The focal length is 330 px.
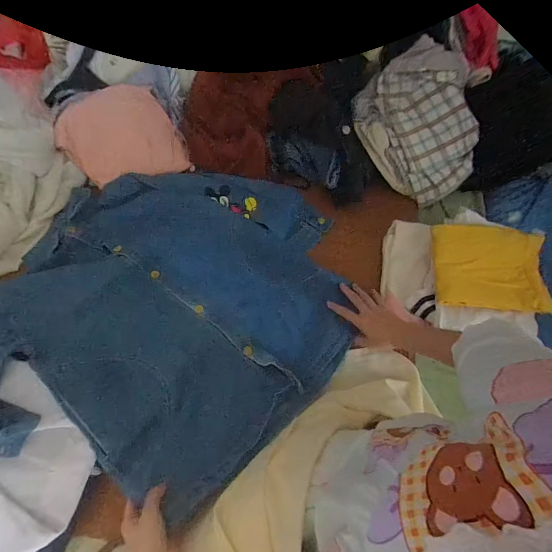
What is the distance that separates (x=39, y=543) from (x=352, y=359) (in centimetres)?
54.6

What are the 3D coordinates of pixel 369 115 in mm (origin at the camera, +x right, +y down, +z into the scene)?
(207, -357, 742)

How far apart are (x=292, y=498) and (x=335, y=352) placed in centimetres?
25.9

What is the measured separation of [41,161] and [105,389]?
1.709 ft

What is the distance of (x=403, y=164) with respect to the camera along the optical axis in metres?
0.73

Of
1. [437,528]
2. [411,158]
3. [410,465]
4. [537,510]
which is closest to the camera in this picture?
[537,510]

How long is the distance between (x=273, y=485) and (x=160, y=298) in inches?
15.76

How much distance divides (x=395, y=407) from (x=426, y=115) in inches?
23.92

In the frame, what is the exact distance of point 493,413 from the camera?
21.5 cm

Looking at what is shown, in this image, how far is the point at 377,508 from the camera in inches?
9.90

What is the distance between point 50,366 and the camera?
564 mm

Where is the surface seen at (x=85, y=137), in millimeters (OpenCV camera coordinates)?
(-426, -311, 746)

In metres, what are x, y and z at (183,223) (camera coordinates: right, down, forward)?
(-0.201, -0.115, 0.728)

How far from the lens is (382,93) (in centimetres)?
73.8

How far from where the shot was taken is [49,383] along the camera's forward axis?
54.7 centimetres

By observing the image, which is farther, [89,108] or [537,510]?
[89,108]

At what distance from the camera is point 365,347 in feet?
2.00

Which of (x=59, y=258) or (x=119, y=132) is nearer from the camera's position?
(x=59, y=258)

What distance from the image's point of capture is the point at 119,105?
776 mm

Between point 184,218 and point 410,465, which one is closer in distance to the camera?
point 410,465

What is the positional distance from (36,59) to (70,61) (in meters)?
0.22

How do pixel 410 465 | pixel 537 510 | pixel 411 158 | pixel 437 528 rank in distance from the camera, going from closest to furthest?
pixel 537 510 < pixel 437 528 < pixel 410 465 < pixel 411 158

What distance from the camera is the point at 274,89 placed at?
69.9 centimetres
